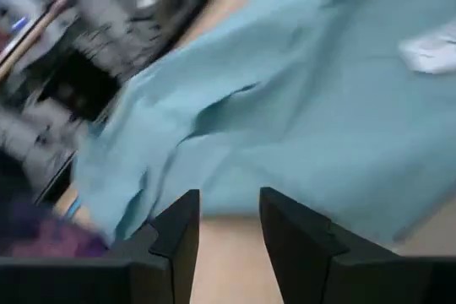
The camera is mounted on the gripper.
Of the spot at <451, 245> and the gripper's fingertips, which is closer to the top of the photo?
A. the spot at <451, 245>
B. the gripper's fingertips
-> B. the gripper's fingertips
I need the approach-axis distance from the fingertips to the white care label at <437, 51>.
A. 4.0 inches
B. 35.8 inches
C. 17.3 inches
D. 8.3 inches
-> A. 4.0 inches
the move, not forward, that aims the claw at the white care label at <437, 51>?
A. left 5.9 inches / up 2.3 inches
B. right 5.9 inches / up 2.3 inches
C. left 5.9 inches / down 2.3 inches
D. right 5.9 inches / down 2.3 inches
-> B. right 5.9 inches / up 2.3 inches
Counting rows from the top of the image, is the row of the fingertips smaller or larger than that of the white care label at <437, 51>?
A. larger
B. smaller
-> A. larger
